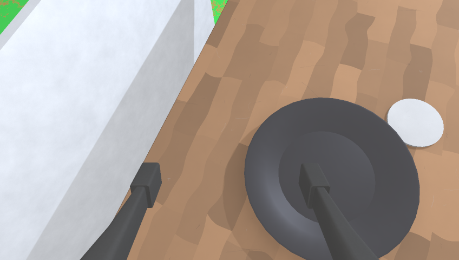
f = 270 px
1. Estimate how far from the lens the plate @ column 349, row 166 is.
Around 44.5 centimeters.
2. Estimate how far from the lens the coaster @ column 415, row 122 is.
Around 46.3 centimeters.
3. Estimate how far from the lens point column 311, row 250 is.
Around 39.2 centimeters.
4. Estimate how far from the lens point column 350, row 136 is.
Around 46.2 centimeters.
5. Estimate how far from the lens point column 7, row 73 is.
Around 42.1 centimeters.
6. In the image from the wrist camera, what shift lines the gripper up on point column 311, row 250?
Right: 11.7 centimeters / down: 22.9 centimeters.
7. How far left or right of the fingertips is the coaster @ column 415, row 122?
Right: 31.6 centimeters.
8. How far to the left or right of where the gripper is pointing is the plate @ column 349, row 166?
Right: 19.6 centimeters.
